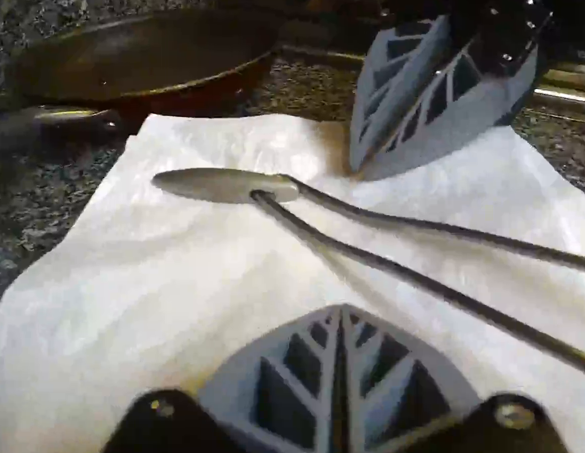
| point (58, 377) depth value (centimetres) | 11.9 |
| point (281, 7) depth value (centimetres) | 49.7 |
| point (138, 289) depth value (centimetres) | 14.1 |
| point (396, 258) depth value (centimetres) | 15.0 |
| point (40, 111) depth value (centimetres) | 25.7 |
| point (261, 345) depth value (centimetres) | 10.1 |
